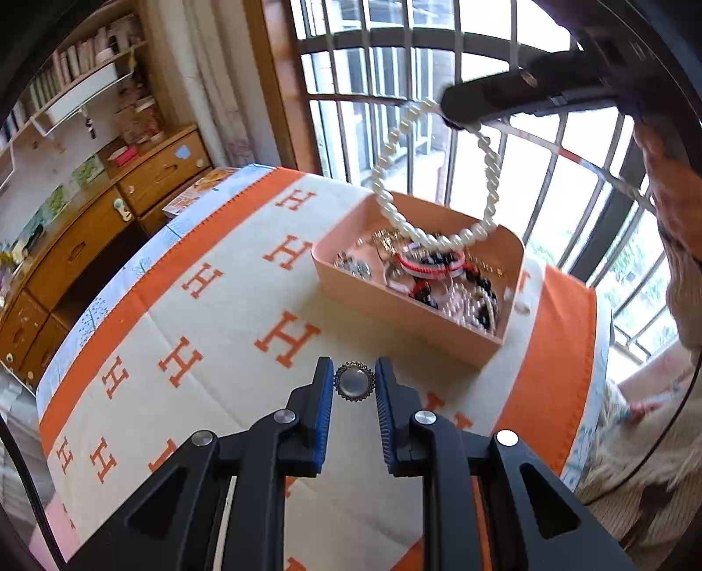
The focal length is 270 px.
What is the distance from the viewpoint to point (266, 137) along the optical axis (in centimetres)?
78.4

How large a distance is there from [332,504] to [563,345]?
24.6 cm

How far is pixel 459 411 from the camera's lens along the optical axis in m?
0.18

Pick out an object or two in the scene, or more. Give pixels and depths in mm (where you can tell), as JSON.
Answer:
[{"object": "pearl necklace", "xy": [386, 175]}, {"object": "small round brooch", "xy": [354, 381], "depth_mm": 114}, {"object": "peach-pink tray", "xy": [395, 302], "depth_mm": 205}, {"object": "orange-and-cream H-pattern cloth", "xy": [210, 307], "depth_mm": 269}]

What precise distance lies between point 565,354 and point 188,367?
368 millimetres

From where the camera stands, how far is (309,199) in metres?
0.36

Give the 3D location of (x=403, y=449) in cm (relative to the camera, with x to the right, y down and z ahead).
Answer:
(1.6, 4.4, 6.8)

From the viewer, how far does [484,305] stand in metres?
0.22

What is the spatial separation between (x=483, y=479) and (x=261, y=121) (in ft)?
3.26

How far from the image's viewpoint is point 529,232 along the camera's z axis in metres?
0.53

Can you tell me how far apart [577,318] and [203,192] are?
0.85 m

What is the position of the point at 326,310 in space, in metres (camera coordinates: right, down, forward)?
(-0.021, 0.012, 0.252)

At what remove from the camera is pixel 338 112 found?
2.149 feet

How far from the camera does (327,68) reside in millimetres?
647

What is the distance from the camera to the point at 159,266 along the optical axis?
1.064 ft

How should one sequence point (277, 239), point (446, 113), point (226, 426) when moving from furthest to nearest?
point (277, 239)
point (226, 426)
point (446, 113)

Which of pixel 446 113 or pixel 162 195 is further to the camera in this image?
pixel 162 195

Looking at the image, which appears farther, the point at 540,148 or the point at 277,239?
the point at 540,148
